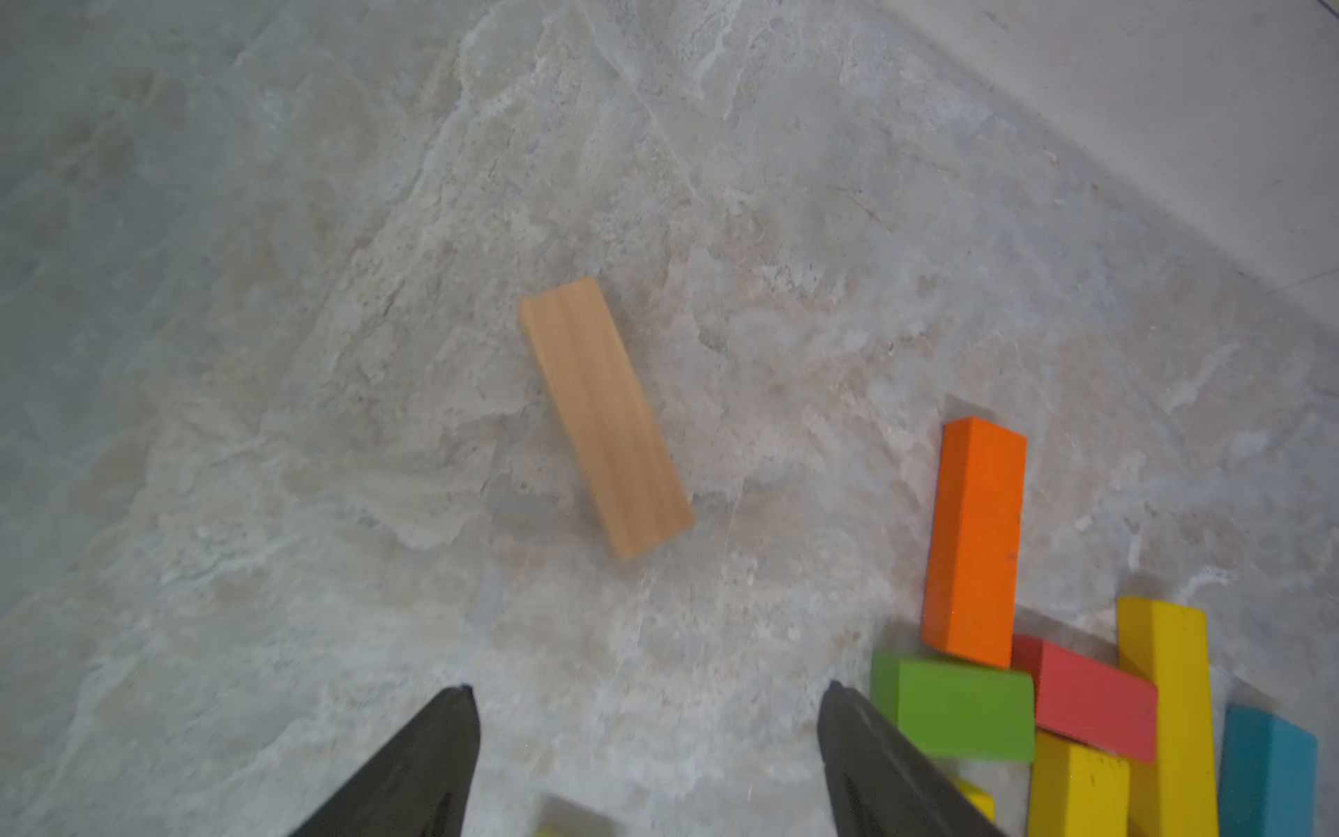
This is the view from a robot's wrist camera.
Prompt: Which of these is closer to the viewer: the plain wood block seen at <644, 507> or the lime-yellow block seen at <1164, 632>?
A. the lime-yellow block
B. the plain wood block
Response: B

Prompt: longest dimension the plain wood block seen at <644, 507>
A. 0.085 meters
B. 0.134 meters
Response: A

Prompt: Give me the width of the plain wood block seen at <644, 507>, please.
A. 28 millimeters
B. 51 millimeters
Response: A

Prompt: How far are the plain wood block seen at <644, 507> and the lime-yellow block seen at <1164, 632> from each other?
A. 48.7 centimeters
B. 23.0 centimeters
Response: B

